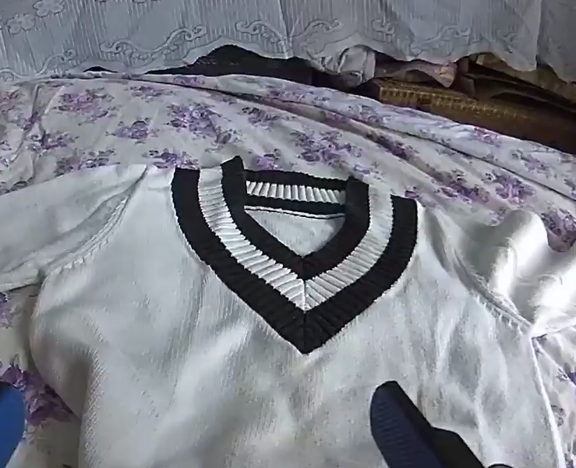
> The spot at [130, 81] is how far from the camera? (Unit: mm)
553 millimeters.
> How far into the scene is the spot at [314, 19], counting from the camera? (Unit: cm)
64.4 centimeters.
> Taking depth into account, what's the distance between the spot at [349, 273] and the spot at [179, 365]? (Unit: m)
0.148 meters.
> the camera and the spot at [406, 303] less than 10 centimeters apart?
Nope.
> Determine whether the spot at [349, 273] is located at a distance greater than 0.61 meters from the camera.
Nope.
